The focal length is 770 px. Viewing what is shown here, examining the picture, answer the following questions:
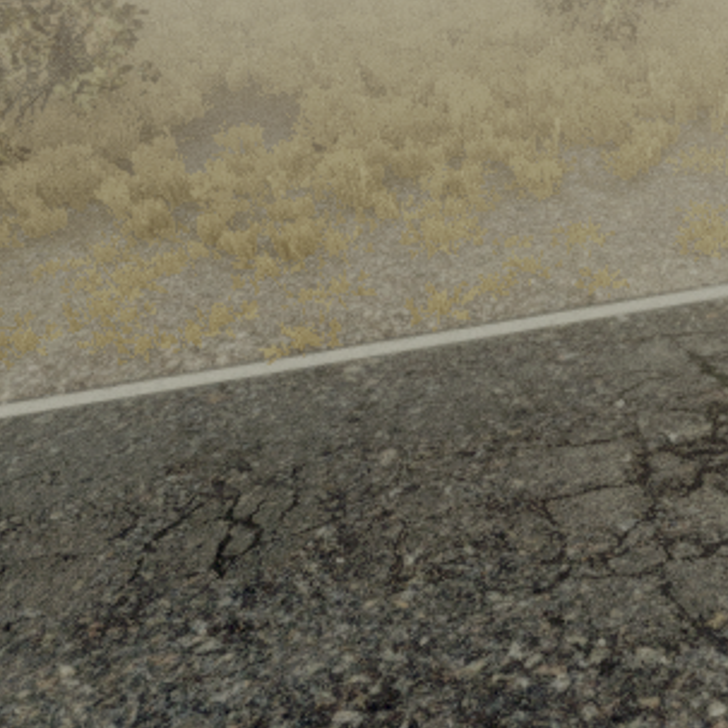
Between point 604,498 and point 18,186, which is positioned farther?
point 18,186

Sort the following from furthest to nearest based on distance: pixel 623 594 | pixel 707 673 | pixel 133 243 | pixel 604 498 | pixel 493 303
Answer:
pixel 133 243 > pixel 493 303 > pixel 604 498 > pixel 623 594 > pixel 707 673

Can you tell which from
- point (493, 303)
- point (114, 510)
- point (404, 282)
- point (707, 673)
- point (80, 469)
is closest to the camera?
point (707, 673)

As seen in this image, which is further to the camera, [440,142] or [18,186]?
[18,186]

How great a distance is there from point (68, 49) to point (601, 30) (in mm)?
7069

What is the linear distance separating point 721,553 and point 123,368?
195 inches

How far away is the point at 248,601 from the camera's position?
15.3 ft

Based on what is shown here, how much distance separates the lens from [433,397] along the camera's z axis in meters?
5.62

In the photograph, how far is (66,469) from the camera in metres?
5.89

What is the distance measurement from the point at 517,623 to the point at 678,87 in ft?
24.4

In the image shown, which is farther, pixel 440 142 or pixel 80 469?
pixel 440 142

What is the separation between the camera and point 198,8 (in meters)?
13.6

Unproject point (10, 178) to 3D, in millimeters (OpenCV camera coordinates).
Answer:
(-3918, -2163, 9676)

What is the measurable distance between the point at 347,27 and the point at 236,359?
7.24 metres

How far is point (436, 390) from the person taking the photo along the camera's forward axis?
5.67 metres

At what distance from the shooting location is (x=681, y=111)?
27.2ft

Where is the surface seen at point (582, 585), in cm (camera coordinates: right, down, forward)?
(123, 122, 418)

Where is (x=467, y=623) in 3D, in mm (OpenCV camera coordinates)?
(584, 1386, 4194)

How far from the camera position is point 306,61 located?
11692mm

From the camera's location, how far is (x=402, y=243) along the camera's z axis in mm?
7551

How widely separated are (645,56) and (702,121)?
6.93 feet

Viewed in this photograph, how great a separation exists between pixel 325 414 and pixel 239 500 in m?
0.87

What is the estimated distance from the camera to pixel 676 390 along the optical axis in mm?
5105
